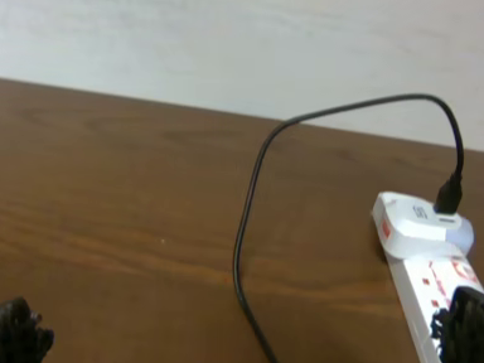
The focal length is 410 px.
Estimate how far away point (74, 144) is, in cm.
48.1
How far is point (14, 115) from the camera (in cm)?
53.0
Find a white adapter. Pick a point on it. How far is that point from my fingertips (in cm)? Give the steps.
Where the fingertips would meet: at (229, 332), depth ≈ 9.5 cm
White adapter: at (426, 238), depth ≈ 32.9 cm
Ahead = object depth − fingertip depth = 32.9 − 9.5 = 23.4 cm
Right of the fingertips ≈ 15.8 cm
Down from the fingertips ≈ 1.1 cm
Straight-line distance = √(ahead² + right² + down²) = √(23.4² + 15.8² + 1.1²) = 28.3 cm
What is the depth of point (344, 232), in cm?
39.2
